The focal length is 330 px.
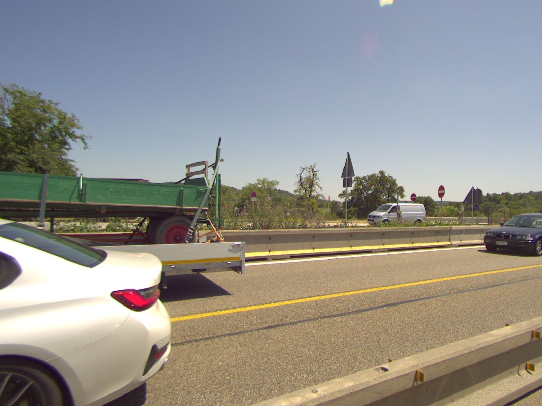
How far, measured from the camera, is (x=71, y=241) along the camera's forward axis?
7.33 ft

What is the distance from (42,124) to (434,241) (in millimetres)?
41045

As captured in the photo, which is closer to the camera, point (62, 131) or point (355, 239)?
point (355, 239)

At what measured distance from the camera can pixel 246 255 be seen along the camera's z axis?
19.1ft

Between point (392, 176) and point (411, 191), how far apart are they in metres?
45.4

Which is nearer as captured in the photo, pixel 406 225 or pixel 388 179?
pixel 406 225

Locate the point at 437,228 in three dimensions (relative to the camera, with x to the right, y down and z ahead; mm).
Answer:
(6654, 962, 13027)

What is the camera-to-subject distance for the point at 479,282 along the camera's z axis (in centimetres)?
660

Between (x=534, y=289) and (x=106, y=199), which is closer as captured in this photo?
(x=106, y=199)

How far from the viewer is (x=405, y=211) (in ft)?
86.7

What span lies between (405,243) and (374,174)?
6437 cm

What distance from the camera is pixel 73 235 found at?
2280mm

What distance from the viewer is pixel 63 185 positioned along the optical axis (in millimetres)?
4755

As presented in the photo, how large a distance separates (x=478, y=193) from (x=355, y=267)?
18149mm

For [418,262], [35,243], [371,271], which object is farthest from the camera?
[418,262]

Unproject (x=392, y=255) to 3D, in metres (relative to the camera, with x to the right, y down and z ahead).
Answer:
(3.73, 1.55, 10.08)

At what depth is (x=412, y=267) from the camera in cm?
818

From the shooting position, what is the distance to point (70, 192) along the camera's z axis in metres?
4.78

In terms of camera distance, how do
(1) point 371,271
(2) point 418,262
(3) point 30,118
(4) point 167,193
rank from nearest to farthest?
1. (4) point 167,193
2. (1) point 371,271
3. (2) point 418,262
4. (3) point 30,118

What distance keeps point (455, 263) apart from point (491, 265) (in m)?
0.82

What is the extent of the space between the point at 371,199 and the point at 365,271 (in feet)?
219

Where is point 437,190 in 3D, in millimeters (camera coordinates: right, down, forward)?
(10209, -730, 20000)

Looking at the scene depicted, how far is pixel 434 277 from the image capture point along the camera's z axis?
6.96m
